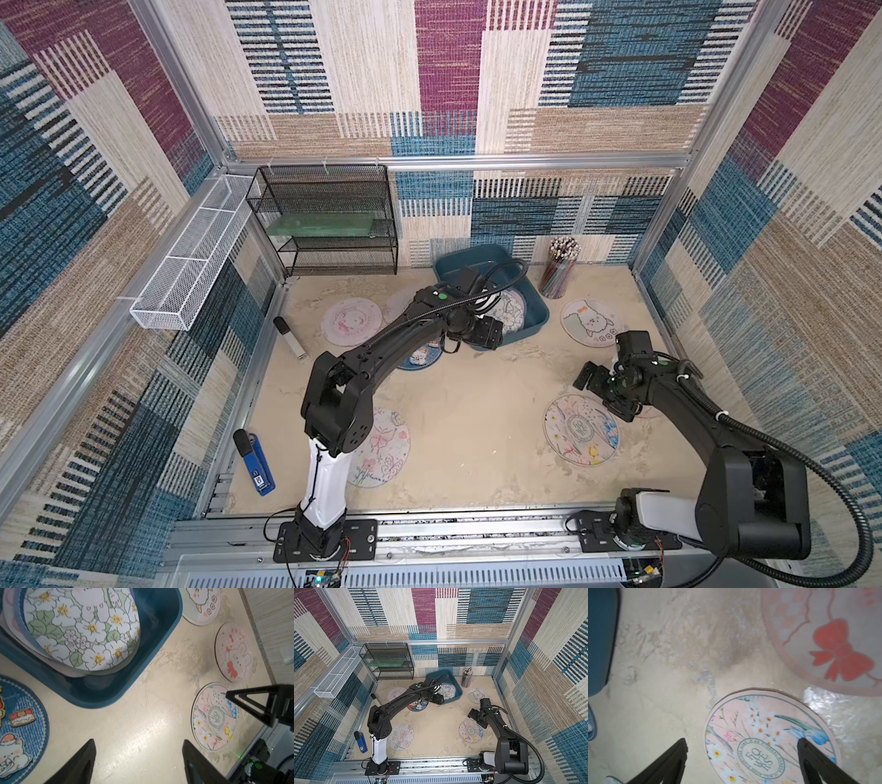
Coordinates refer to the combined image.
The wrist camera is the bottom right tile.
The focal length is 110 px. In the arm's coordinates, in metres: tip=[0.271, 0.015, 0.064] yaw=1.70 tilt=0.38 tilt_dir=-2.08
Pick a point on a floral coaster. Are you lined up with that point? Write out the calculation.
Floral coaster: at (766, 739)
Going straight down, the gripper lands at: (756, 714)
Offset right in the image ~ 0.015 m
Offset up in the image ~ -0.031 m
Image right, in the arm's axes = (cos(yaw), sin(yaw)) = (cos(1.70), sin(1.70)) = (-0.129, 0.992)
Image up, in the arm's axes = (-sin(yaw), cos(yaw)) = (-0.992, -0.129)
Move = offset right * image right + offset up * image up = 0.015 * (-0.129, 0.992) + (-0.031) * (-0.992, -0.129) = (0.029, 0.019) m
New position = tip + move = (0.271, 0.015) + (0.029, 0.019) = (0.300, 0.034) m
Length of the move = sqrt(0.029**2 + 0.019**2) = 0.035 m
Lined up (within 0.02 m)? 0.035 >= 0.02, so no
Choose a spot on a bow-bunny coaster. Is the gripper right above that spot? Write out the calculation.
Bow-bunny coaster: at (836, 633)
Going straight down, the gripper lands at: (756, 714)
Offset right in the image ~ 0.070 m
Offset up in the image ~ 0.087 m
Image right, in the arm's axes = (cos(yaw), sin(yaw)) = (cos(1.70), sin(1.70)) = (-0.129, 0.992)
Image up, in the arm's axes = (-sin(yaw), cos(yaw)) = (-0.992, -0.129)
Move = offset right * image right + offset up * image up = 0.070 * (-0.129, 0.992) + 0.087 * (-0.992, -0.129) = (-0.095, 0.058) m
New position = tip + move = (0.271, 0.015) + (-0.095, 0.058) = (0.176, 0.073) m
Length of the move = sqrt((-0.095)**2 + 0.058**2) = 0.111 m
Lined up (within 0.02 m)? 0.111 >= 0.02, so no
